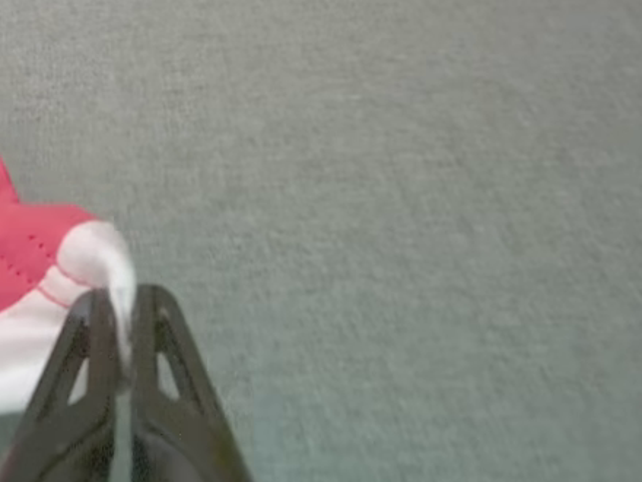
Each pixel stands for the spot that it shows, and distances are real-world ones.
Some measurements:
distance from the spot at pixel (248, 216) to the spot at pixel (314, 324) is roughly 36 millimetres
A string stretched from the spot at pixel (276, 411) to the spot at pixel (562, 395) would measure 69 millimetres.
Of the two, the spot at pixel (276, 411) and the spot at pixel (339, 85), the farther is the spot at pixel (339, 85).
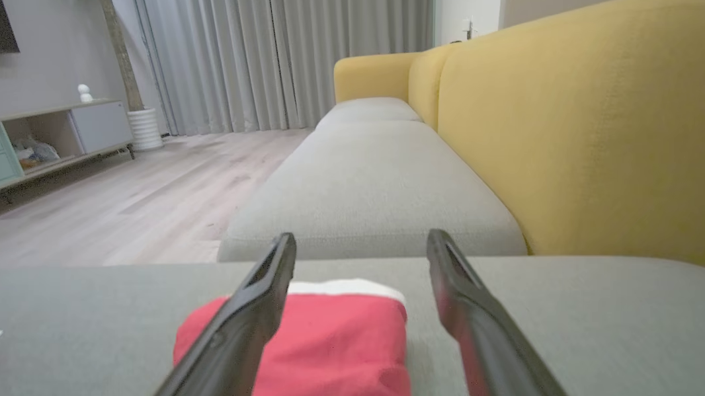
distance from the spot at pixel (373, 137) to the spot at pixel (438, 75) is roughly 579 millimetres
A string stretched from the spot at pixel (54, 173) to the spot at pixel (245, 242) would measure 2964 millimetres.
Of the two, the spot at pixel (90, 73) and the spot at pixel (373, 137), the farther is the spot at pixel (90, 73).
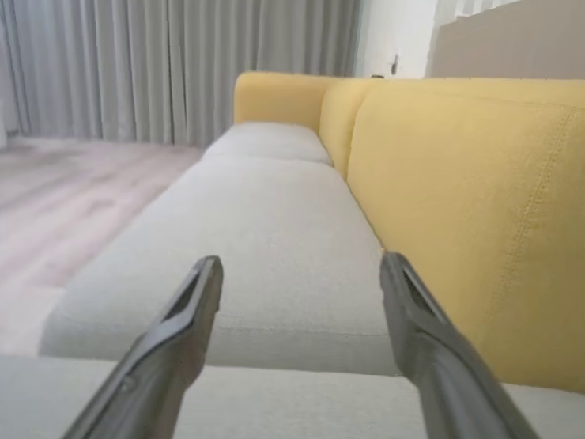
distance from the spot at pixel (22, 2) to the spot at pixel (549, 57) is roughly 3903 millimetres
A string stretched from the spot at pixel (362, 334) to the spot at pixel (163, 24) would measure 3488 millimetres.
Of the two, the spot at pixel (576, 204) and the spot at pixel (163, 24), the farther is the spot at pixel (163, 24).
